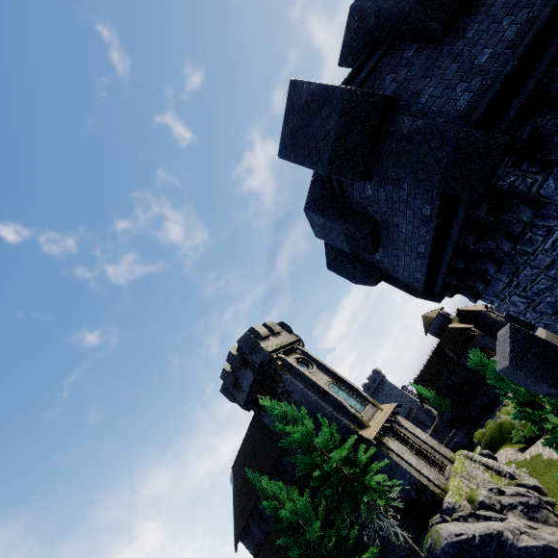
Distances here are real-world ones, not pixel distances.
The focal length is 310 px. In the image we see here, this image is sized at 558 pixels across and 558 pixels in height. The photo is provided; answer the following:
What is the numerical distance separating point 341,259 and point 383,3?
6327 millimetres

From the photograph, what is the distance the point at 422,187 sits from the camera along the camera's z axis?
5252 mm

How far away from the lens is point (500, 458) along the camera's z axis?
102 feet

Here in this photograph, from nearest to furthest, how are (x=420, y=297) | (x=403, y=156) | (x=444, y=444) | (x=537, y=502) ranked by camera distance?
(x=403, y=156) → (x=420, y=297) → (x=537, y=502) → (x=444, y=444)

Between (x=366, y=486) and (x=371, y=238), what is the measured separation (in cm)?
1687

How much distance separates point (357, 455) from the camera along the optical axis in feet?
62.4

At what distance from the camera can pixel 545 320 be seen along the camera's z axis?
7346 mm

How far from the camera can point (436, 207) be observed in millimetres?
5386

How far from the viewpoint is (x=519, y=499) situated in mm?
19353

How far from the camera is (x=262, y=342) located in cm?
3046

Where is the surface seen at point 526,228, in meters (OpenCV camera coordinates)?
(4.21, -0.85, 5.32)

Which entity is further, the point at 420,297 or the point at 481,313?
the point at 481,313

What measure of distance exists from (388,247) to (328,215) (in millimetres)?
1814

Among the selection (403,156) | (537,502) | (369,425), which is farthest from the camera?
(369,425)

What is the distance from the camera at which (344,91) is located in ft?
16.5

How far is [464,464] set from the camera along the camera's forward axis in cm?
2435

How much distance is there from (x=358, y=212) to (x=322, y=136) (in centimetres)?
235

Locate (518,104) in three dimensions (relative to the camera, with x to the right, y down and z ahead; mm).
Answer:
(3465, -2523, 4553)

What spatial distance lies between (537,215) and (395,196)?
7.14ft

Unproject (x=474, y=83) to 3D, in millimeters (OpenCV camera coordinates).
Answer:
(3042, -3033, 4873)

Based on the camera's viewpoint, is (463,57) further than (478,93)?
Yes

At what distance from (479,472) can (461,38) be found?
29.3 metres
